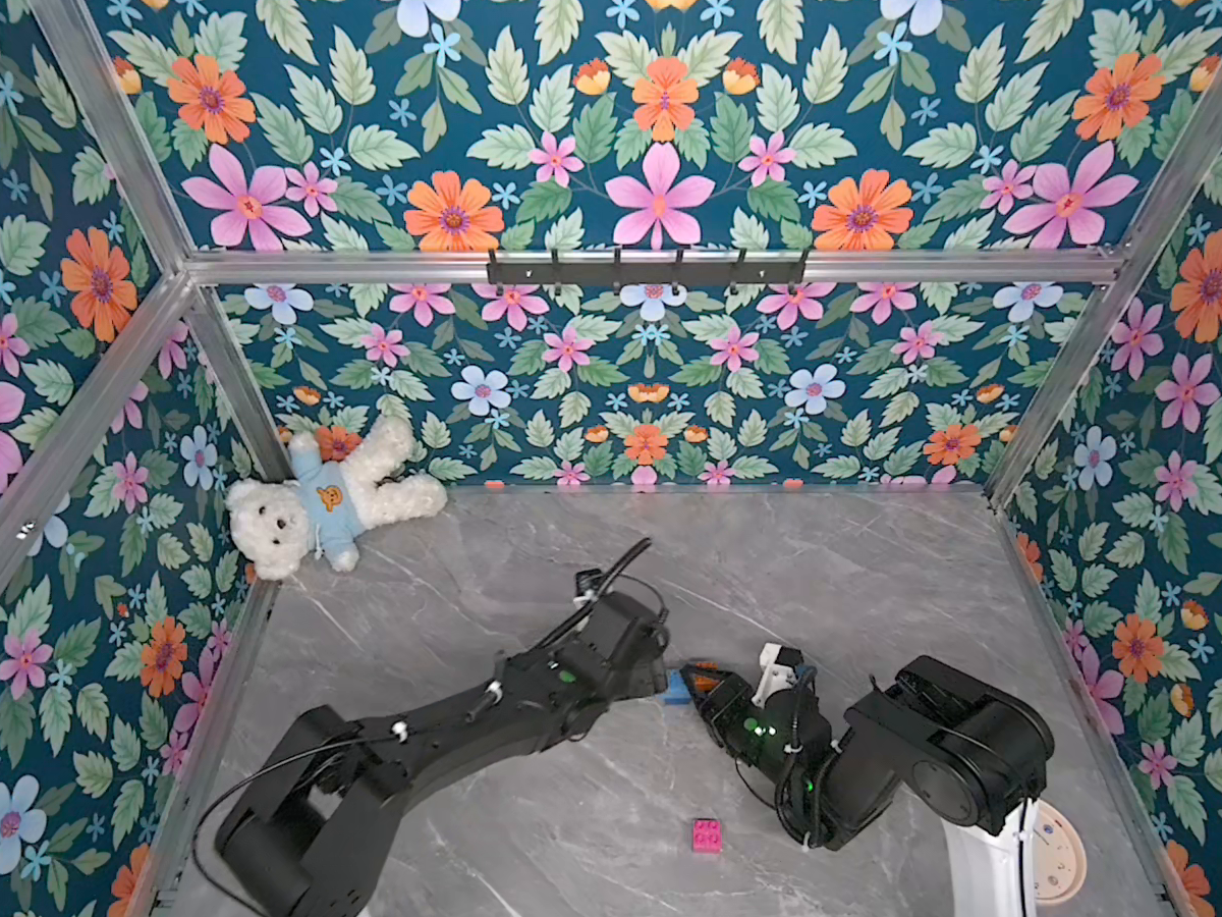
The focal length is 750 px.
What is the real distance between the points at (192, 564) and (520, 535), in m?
0.459
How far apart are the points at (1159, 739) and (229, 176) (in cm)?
131.4
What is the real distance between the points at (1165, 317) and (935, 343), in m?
0.262
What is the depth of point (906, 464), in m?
1.228
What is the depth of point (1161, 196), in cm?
87.4
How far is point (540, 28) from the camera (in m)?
0.756
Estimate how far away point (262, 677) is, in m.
1.017
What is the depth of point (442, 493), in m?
1.156
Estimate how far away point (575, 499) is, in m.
1.220
